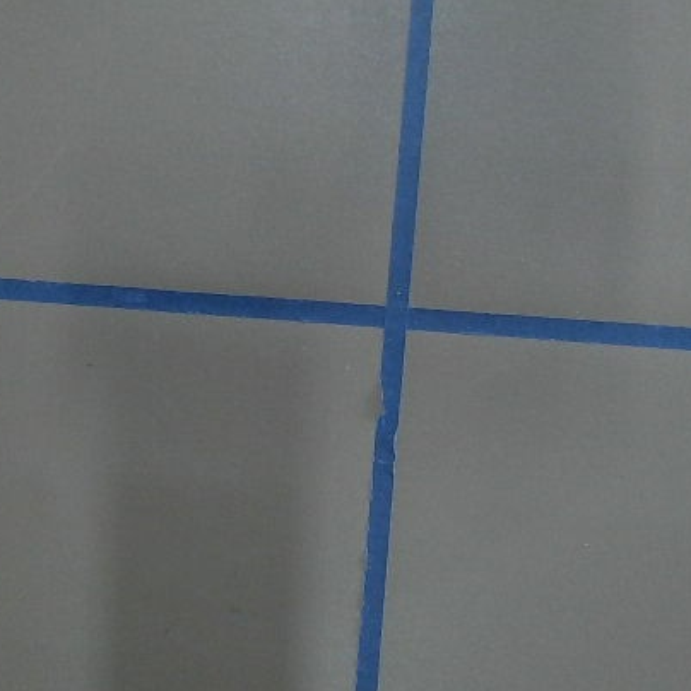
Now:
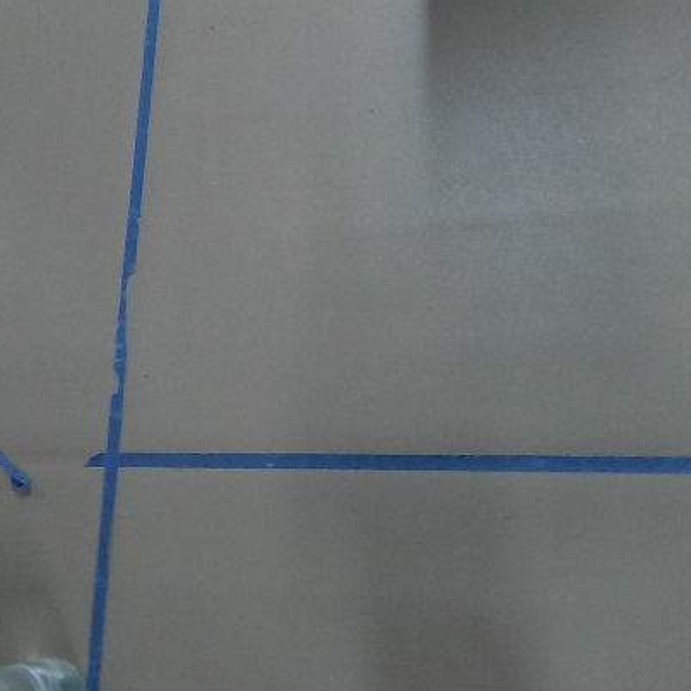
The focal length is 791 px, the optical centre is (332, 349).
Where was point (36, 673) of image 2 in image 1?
out of view
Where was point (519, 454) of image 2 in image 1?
[109, 283]
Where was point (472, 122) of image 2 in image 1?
out of view
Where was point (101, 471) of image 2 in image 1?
out of view
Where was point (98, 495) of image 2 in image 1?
out of view
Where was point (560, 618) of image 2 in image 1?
[137, 491]
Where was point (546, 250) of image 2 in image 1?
[174, 7]
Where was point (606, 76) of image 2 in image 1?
out of view
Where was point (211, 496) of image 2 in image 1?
out of view
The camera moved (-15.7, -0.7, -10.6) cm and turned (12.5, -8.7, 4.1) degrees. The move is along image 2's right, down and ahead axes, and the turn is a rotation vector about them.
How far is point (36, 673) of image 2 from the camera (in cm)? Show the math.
Match in image 1: out of view, so can't triangulate
Depth ≈ 48.2 cm
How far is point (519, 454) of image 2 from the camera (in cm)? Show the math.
Match in image 1: (109, 283)
Lens distortion: small
Without the rotation = (109, 283) rotated by (-12.5, 8.7, -4.1) degrees = (236, 468)
Shift in x = 236 - 519 = -283 px
Pixels from centre = 236 - 332 = -96 px
Depth = (focal length · move right - pixels from centre · move ahead) / shift = (791 · (-15.7) - (-96) · (-10.6)) / (-283) = (-12418.7 - 1017.6) / (-283) = -13436.3 / (-283) = 47.5 cm
